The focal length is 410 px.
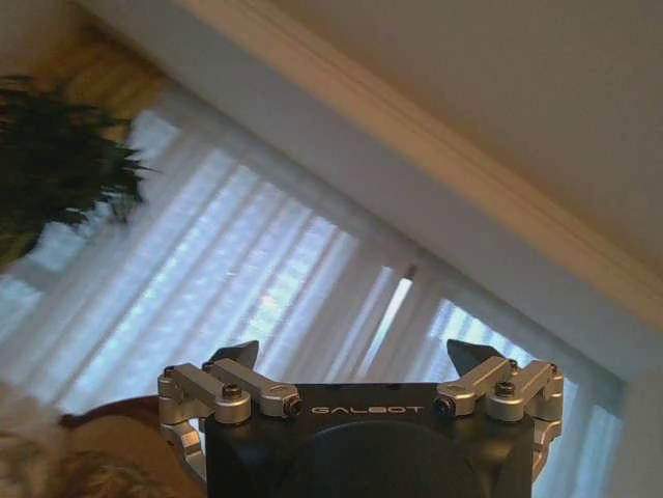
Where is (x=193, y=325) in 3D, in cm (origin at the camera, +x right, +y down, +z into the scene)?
(-76.5, 39.5, 223.0)

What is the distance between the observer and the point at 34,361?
2.009 metres

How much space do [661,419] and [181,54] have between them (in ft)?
9.892

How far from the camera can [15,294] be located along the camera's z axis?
2.067 m

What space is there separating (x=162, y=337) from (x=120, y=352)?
21.2 centimetres

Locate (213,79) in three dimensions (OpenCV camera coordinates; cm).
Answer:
(-60.2, -88.4, 205.6)

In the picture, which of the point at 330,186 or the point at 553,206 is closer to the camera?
the point at 553,206

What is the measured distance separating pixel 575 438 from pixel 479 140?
7.027ft

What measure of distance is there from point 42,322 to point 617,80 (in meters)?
2.684

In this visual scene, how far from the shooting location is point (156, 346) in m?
2.159

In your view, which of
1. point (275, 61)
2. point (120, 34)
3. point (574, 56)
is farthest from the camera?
point (120, 34)

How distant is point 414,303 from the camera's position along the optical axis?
2618 mm

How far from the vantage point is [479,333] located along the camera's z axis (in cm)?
267.6

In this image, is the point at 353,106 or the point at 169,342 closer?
the point at 353,106

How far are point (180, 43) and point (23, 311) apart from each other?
1.563 m

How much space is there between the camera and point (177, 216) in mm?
2345

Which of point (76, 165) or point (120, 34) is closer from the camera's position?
point (76, 165)

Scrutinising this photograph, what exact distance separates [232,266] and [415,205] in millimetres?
1090

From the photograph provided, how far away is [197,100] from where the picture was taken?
2.518 m

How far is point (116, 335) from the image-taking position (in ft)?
6.962

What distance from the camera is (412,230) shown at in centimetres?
233.2

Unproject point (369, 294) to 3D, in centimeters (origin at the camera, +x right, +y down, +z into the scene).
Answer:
(23.1, 25.4, 254.2)

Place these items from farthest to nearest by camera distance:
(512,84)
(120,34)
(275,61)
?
(120,34) → (275,61) → (512,84)
